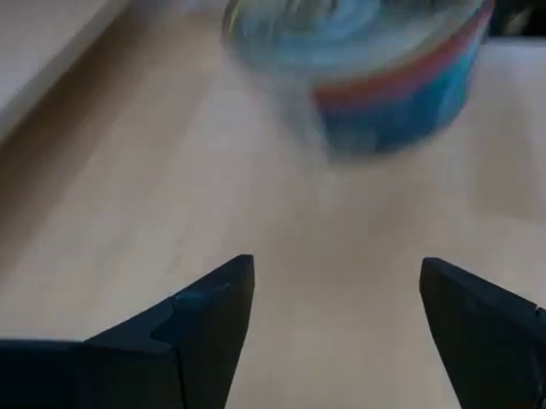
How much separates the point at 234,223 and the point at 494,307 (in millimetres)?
139

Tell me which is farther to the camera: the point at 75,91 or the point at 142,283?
the point at 75,91

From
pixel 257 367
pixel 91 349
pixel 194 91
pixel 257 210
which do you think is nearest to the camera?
pixel 91 349

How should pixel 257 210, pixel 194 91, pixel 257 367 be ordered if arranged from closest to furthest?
pixel 257 367 → pixel 257 210 → pixel 194 91

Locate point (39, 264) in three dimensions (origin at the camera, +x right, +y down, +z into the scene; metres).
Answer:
(-0.107, 0.028, 0.176)

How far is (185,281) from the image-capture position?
174 millimetres

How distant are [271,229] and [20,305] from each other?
4.54 inches

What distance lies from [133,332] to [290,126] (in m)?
0.187

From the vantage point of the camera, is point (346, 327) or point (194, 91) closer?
point (346, 327)

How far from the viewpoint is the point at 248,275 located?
0.339 ft

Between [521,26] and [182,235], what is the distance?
0.323 meters

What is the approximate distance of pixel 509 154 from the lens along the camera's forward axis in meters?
0.229

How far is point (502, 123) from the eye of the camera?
246 mm

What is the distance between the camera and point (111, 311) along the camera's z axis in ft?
0.543

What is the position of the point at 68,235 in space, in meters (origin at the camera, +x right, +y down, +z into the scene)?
(-0.099, 0.015, 0.185)

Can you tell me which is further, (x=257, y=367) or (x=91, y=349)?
(x=257, y=367)

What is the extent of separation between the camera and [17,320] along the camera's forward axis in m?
0.162

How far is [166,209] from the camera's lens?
0.196m

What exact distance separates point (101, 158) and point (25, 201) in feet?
0.137

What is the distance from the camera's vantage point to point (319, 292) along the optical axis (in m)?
0.174

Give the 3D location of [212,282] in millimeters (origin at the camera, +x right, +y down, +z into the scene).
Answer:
(-13, 18, 84)

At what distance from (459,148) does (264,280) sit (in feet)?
0.499

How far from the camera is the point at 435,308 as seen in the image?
89 mm
